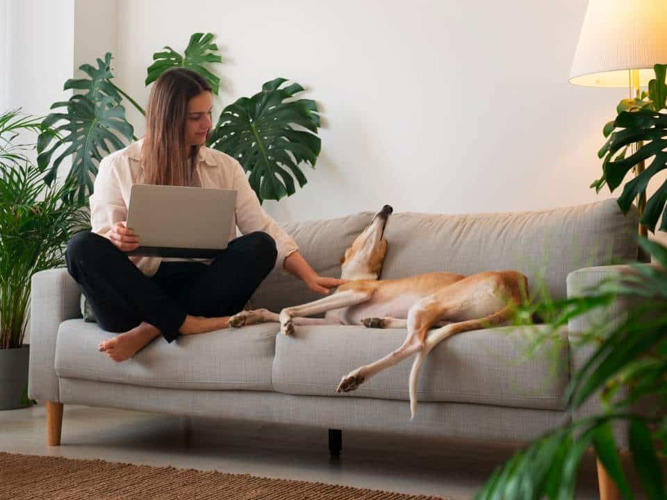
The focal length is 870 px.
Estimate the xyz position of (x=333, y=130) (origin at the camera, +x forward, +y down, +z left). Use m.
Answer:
(4.03, -0.55, 0.00)

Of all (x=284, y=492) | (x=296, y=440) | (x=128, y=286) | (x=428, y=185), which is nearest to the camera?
(x=284, y=492)

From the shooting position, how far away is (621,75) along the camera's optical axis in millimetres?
3212

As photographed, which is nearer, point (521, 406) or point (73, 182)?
point (521, 406)

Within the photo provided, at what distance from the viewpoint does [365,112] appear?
13.0 ft

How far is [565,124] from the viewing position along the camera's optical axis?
139 inches

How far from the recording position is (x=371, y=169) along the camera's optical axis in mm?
3943

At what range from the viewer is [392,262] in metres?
2.92

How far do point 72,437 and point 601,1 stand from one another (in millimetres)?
2356

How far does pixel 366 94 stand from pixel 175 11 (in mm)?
1227

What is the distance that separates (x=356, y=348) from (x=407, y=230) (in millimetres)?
790

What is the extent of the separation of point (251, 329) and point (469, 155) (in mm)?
1594

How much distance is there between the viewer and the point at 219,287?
2.61m

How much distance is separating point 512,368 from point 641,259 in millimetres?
809

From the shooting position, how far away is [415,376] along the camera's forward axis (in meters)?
2.15

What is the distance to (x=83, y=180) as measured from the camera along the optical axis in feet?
13.1

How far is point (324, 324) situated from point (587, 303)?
2.06 m

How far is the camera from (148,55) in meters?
4.56

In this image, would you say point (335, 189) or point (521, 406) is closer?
point (521, 406)

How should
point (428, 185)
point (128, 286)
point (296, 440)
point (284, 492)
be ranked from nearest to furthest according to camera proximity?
point (284, 492)
point (128, 286)
point (296, 440)
point (428, 185)

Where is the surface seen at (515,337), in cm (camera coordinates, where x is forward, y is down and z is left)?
(207, 21, -43)

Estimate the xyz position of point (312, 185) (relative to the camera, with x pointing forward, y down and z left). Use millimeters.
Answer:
(4097, -302, 100)
